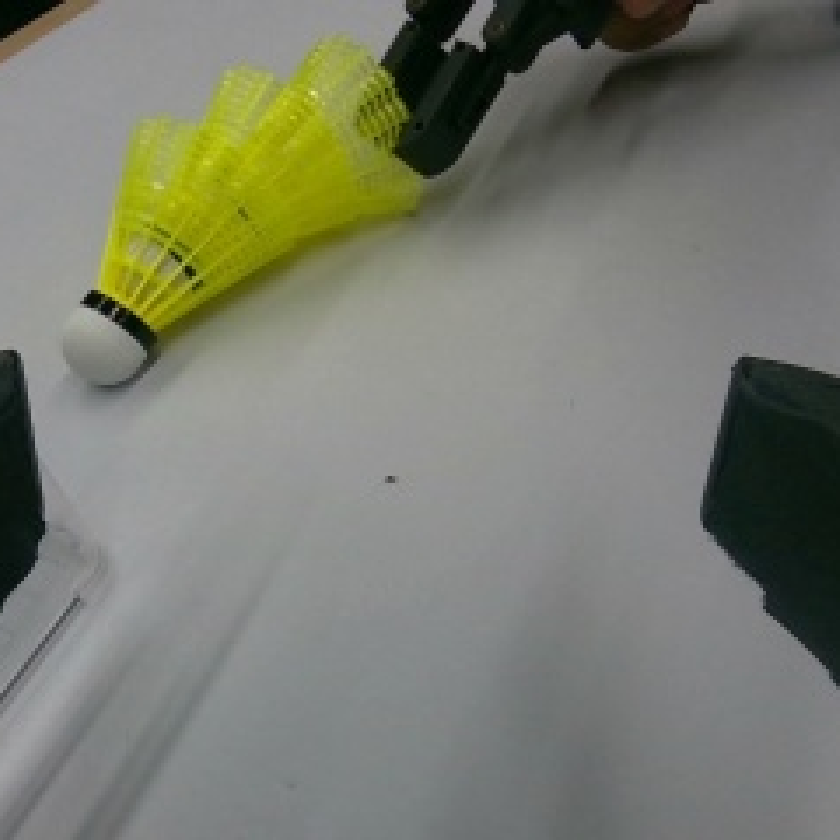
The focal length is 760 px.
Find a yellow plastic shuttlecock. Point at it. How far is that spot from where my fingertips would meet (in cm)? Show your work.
Where the fingertips would meet: at (386, 433), depth ≈ 11.2 cm
Yellow plastic shuttlecock: at (250, 180), depth ≈ 24.2 cm
Ahead = object depth − fingertip depth = 24.2 − 11.2 = 13.0 cm
Right of the fingertips ≈ -3.2 cm
Down from the fingertips ≈ -7.9 cm
Total distance = √(ahead² + right² + down²) = √(13.0² + (-3.2)² + (-7.9)²) = 15.5 cm
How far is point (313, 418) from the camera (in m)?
0.221
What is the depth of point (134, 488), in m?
0.216
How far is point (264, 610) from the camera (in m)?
0.181
